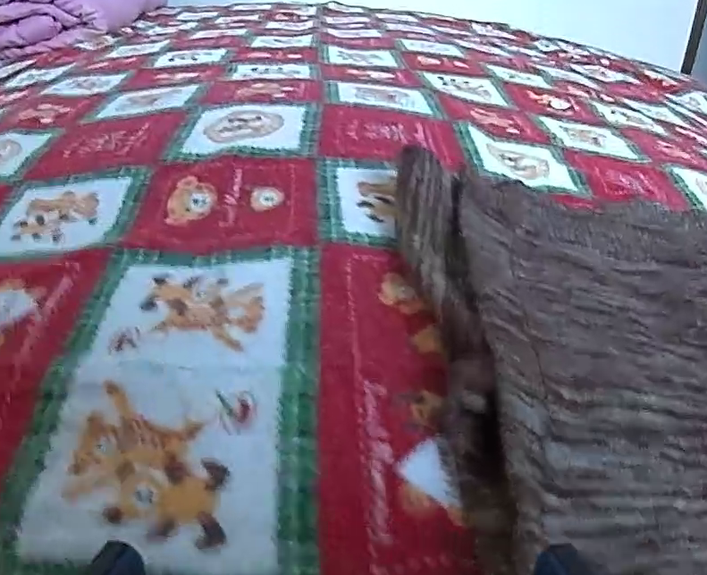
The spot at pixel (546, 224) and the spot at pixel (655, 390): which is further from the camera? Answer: spot at pixel (546, 224)
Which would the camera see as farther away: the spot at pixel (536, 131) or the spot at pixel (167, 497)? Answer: spot at pixel (536, 131)
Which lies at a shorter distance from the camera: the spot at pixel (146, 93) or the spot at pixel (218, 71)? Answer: spot at pixel (146, 93)
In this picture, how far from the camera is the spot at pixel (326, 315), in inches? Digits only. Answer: 8.1
